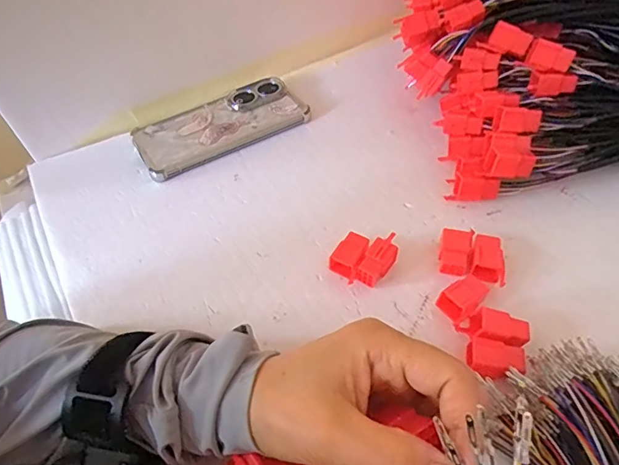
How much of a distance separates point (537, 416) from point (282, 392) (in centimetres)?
15.1

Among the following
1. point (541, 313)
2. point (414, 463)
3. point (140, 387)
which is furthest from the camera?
point (541, 313)

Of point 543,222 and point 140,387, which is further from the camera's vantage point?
point 543,222

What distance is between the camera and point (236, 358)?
0.222m

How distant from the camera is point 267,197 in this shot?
1.287 ft

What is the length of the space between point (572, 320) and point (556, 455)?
102 mm

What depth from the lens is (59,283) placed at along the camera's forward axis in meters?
0.353

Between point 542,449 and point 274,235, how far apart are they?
0.219m

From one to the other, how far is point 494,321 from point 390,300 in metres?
0.067

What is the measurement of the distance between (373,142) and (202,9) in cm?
19.1

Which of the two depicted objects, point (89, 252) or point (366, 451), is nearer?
point (366, 451)

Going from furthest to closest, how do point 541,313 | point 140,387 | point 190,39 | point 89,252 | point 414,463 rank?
point 190,39, point 89,252, point 541,313, point 140,387, point 414,463

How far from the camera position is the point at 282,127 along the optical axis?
1.466 feet

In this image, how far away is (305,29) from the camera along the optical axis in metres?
0.518

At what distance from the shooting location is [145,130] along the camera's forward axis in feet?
1.453

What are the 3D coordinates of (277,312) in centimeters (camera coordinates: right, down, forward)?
(-2.3, 5.6, 32.3)

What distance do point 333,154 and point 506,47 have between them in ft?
0.552

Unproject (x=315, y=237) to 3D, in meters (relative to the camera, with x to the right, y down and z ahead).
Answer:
(0.005, 0.004, 0.364)

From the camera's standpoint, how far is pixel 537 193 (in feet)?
1.249

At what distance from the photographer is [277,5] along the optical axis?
1.530ft

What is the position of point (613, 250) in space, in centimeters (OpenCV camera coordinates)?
(22.2, 1.3, 35.6)

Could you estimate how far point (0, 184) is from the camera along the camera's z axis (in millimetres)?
440

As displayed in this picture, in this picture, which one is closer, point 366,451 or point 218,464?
point 366,451
